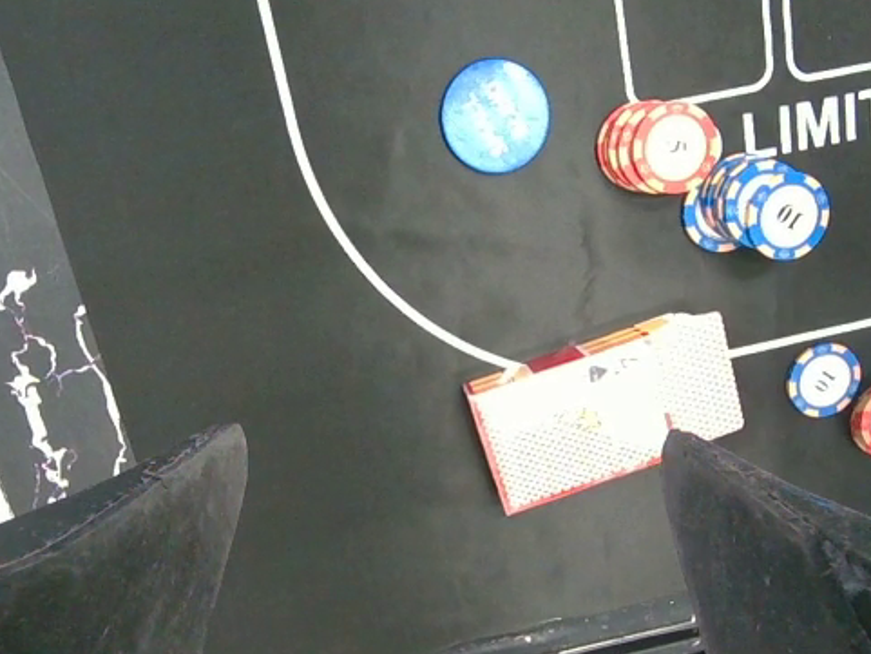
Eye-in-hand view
> Planning a pinch grasp: is the blue-and-white chip at (x=823, y=384) narrower than the 2.4 cm finger gap?
A: Yes
B: No
B
> Would you mind estimating how wide the blue disc at (x=497, y=109) is?
A: 1 cm
B: 2 cm
C: 5 cm
C
> Given the blue disc at (x=497, y=109) and the blue-and-white chip at (x=823, y=384), return the one closer to the camera.
A: the blue-and-white chip
B: the blue disc
B
> Can you estimate how far the blue disc at (x=497, y=109) is from the blue-and-white chip at (x=823, y=384)?
A: 22 cm
B: 48 cm
A
